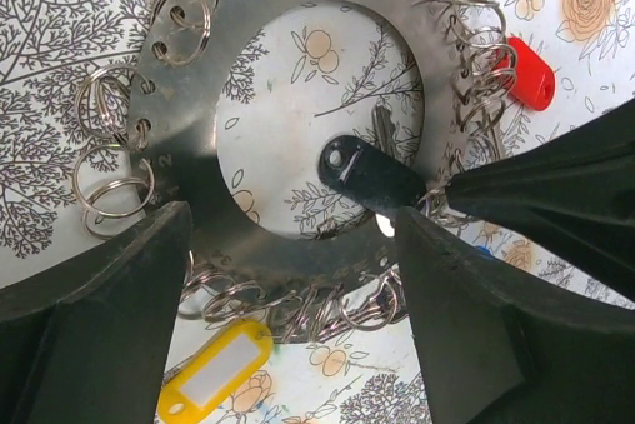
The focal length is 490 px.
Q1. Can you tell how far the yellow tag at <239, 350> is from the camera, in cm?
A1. around 18.3 centimeters

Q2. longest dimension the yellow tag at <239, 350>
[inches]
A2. around 1.9 inches

